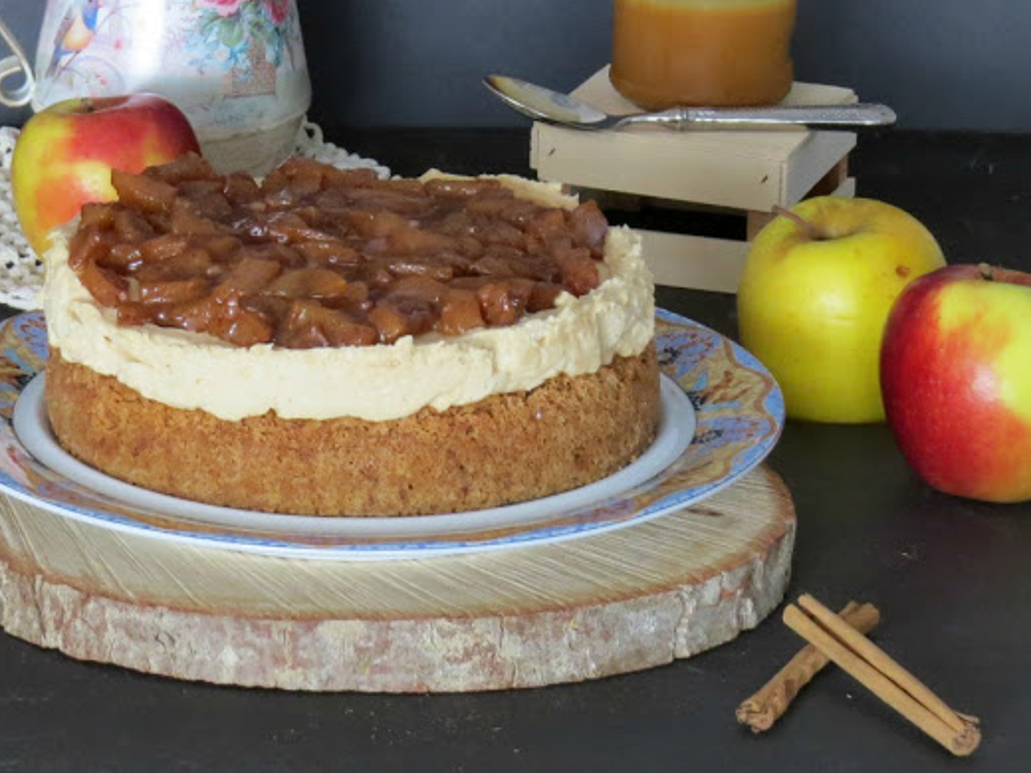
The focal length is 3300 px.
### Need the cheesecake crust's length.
I'd put the cheesecake crust at 178 millimeters.

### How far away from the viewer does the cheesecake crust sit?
The camera is 1000 millimeters from the cheesecake crust.

